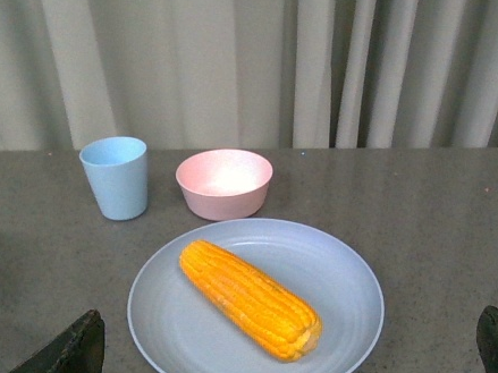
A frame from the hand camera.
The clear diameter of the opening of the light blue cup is 7.0 cm.
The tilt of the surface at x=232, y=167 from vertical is 31 deg.
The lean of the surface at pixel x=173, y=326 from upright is 77 deg.
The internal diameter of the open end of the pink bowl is 10.9 cm.
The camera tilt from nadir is 61 deg.
